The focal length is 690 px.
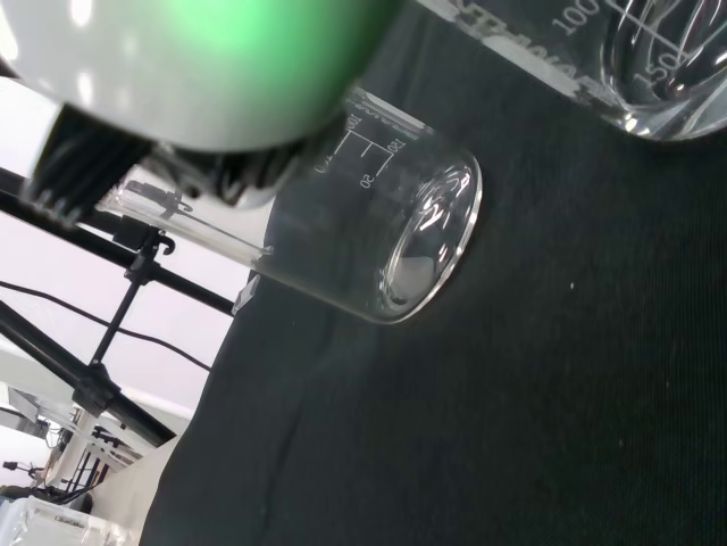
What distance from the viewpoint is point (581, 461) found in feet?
0.39

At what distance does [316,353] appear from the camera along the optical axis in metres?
0.28

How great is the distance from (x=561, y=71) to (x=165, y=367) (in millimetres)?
1682

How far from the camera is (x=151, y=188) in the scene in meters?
0.19

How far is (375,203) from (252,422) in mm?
138

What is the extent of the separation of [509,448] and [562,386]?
0.02 metres

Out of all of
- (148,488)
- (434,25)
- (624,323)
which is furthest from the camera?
(148,488)

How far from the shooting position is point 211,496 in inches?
13.12

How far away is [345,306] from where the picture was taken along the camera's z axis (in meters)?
0.22

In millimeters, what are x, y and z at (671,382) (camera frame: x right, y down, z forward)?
(47, 17, 108)

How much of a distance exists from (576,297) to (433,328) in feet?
0.20

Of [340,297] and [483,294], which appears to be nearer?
[483,294]

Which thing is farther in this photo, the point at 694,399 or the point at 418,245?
the point at 418,245

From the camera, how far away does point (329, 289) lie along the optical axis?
218 mm

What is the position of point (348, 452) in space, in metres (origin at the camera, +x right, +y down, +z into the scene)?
(-0.005, 0.053, 0.209)

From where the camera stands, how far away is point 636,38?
112mm

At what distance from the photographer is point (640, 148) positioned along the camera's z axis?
0.14 meters
